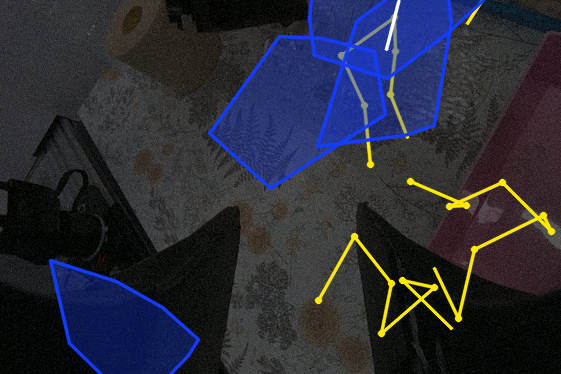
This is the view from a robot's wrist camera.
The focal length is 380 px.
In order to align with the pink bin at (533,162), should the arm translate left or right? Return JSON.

{"estimate": "right"}

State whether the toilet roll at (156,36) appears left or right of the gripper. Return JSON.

{"estimate": "left"}

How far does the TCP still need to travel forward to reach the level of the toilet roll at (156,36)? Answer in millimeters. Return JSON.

{"estimate_mm": 327}

